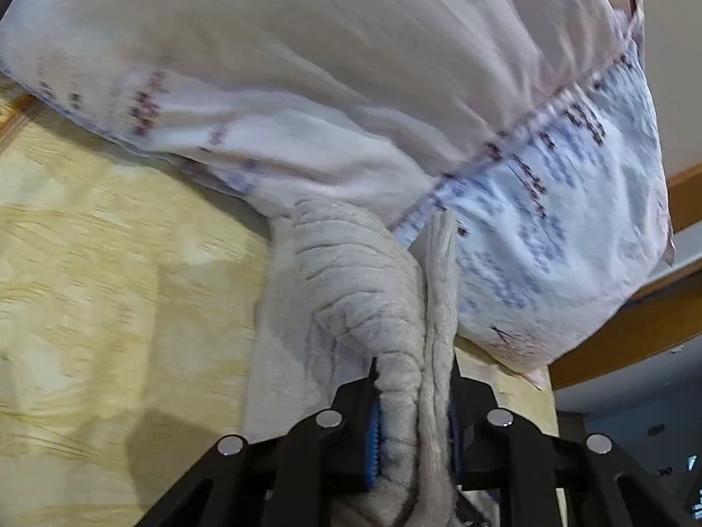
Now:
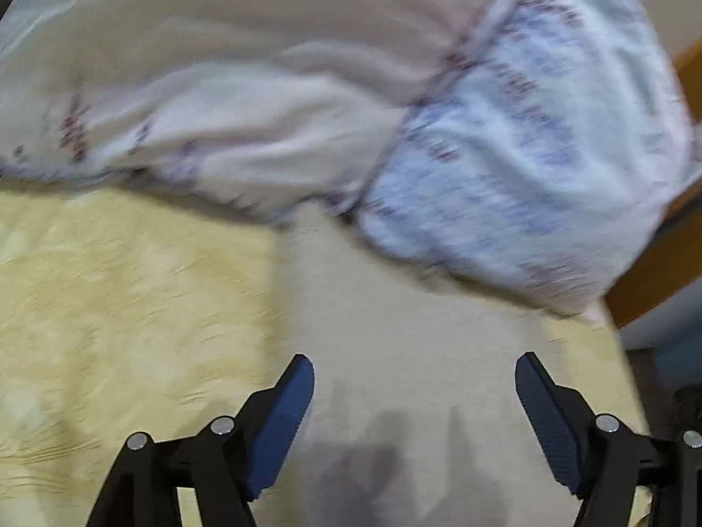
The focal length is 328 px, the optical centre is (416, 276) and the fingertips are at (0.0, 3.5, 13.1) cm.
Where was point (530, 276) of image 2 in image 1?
[496, 337]
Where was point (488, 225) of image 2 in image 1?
[476, 291]
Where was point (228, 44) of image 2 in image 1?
[319, 86]
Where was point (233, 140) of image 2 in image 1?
[295, 172]
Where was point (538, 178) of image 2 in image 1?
[527, 264]
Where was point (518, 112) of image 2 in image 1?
[531, 208]
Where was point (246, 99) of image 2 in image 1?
[319, 141]
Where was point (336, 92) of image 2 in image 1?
[392, 156]
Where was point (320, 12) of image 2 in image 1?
[407, 88]
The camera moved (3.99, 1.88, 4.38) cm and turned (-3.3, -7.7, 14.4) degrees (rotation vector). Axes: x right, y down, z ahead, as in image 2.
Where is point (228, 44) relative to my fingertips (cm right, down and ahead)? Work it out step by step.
Same point in image 1: (319, 86)
Lens distortion: too large to triangulate
Depth ≈ 12.3 cm
Right of the camera ≈ -10.2 cm
Down from the camera ≈ -12.7 cm
Offset = (right, down, depth) − fingertips = (-10.2, -12.7, 12.3) − (0.0, 3.5, 13.1) = (-10.2, -16.2, -0.8) cm
Between the fingers? no
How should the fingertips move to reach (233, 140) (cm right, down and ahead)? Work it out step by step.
Same point in image 1: (295, 172)
Lens distortion: too large to triangulate
Depth ≈ 15.9 cm
Right of the camera ≈ -10.7 cm
Down from the camera ≈ -8.0 cm
Offset = (right, down, depth) − fingertips = (-10.7, -8.0, 15.9) − (0.0, 3.5, 13.1) = (-10.7, -11.5, 2.8) cm
Between the fingers? no
